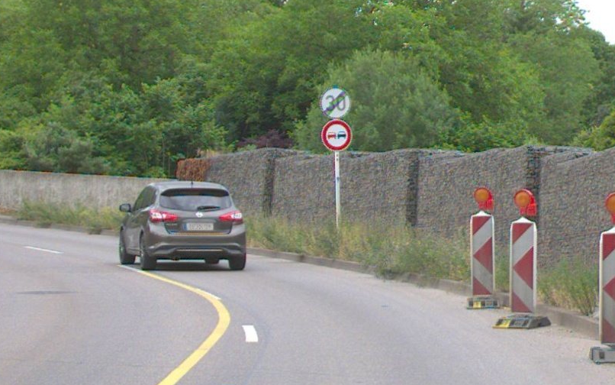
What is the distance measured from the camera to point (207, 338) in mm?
26960

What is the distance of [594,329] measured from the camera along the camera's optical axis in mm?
28738

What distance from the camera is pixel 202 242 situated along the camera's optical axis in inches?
1729

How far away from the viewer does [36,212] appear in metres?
68.1

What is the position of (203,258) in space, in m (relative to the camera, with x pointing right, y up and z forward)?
(-1.75, -1.11, 44.20)

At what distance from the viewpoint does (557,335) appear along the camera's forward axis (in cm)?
2816

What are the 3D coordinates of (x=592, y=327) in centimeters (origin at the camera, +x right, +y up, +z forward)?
(318, -149, 2907)

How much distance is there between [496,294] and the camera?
33251 mm

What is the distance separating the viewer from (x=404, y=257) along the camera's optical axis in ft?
139

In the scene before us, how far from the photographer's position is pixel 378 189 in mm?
51208

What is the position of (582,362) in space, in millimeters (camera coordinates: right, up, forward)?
(2530, -1553, 23964)

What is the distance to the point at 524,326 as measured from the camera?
29.1 m
